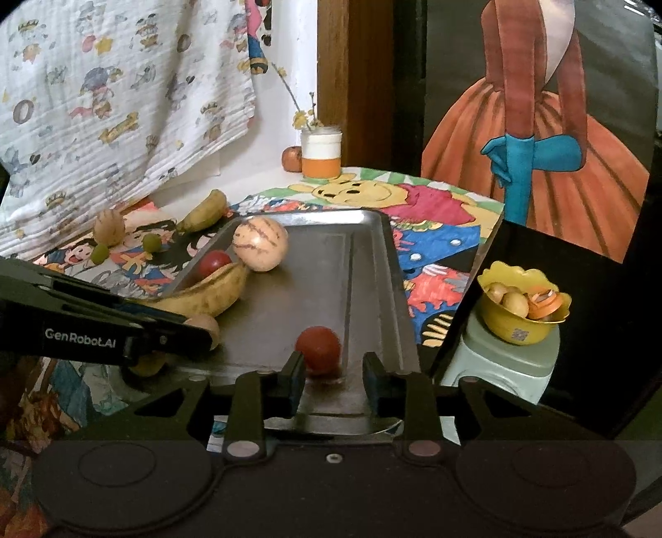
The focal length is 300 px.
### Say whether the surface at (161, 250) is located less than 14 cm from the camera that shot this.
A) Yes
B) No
B) No

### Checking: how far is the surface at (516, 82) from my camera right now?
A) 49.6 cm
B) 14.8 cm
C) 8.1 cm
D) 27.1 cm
A) 49.6 cm

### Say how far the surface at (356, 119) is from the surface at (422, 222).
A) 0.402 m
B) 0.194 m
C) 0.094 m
A) 0.402 m

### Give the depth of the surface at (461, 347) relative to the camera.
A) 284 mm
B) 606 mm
B) 606 mm

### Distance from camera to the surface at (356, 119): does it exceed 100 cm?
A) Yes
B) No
B) No

